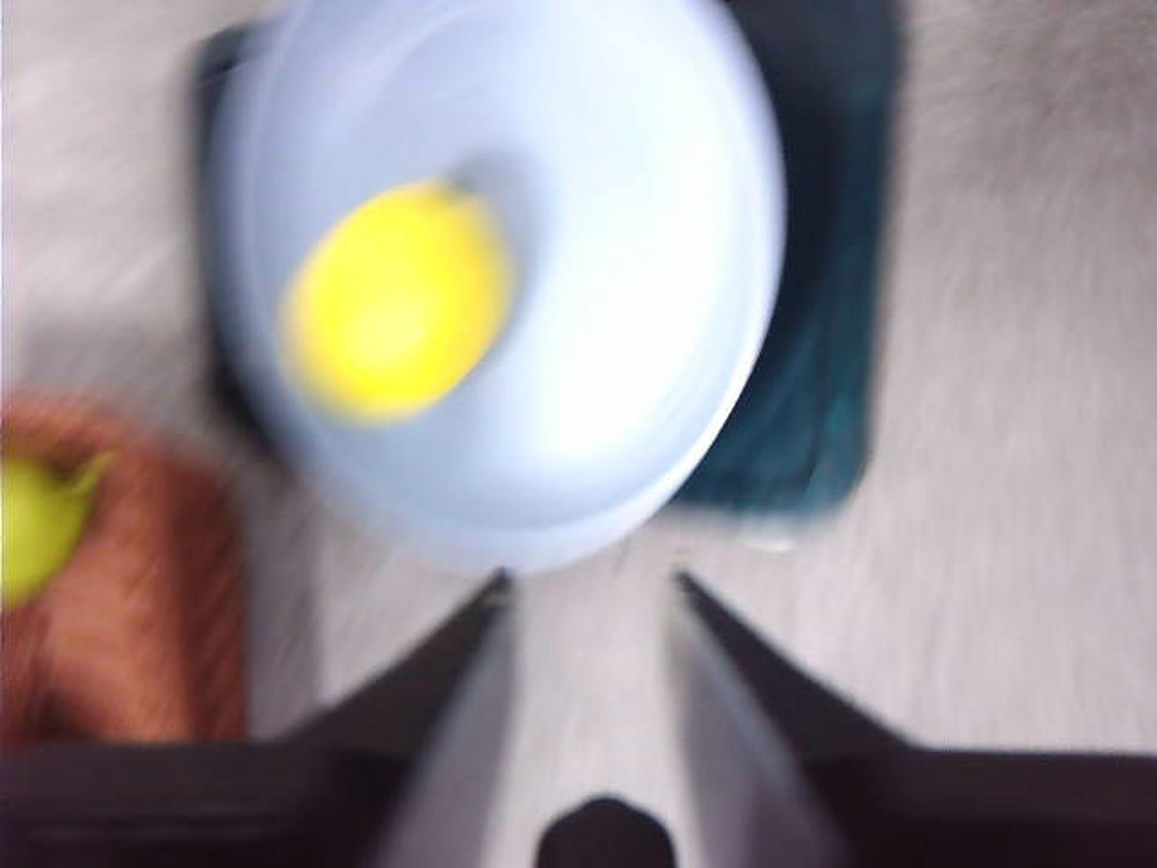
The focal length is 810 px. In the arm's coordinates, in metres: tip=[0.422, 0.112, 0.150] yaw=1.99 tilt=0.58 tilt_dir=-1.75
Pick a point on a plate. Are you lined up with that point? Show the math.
Plate: pixel (651, 272)
Spot straight below the gripper: (804, 512)
Error right in the image ~ -0.043 m
Error up in the image ~ 0.070 m
Image right, in the arm's axes = (cos(yaw), sin(yaw)) = (cos(1.99), sin(1.99)) = (-0.407, 0.913)
Image up, in the arm's axes = (-sin(yaw), cos(yaw)) = (-0.913, -0.407)
Move = error right * image right + error up * image up = -0.043 * (-0.407, 0.913) + 0.070 * (-0.913, -0.407) = (-0.046, -0.068) m
Target = tip + move = (0.422, 0.112) + (-0.046, -0.068) = (0.376, 0.044) m
Length of the move = sqrt((-0.046)**2 + (-0.068)**2) = 0.082 m
Lined up (within 0.02 m)? 0.082 >= 0.02, so no
